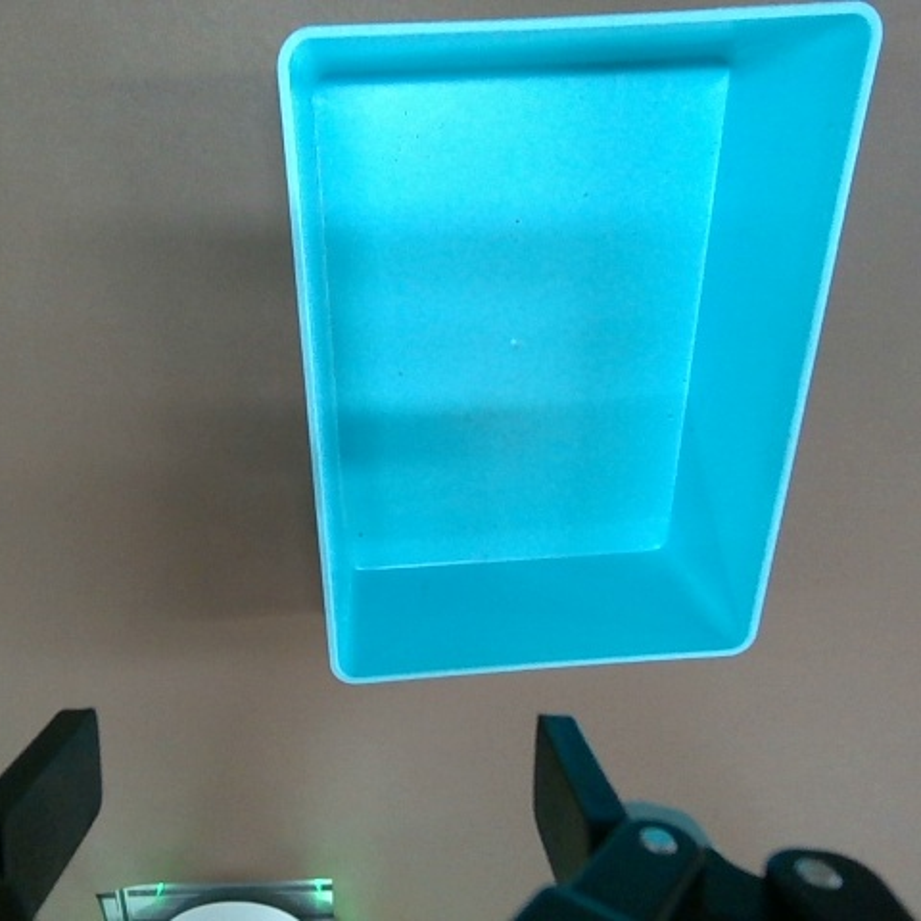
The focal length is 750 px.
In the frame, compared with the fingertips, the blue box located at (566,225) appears higher.
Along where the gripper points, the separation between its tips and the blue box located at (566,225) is 27 centimetres.
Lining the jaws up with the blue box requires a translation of 12 centimetres to the right and 16 centimetres up.
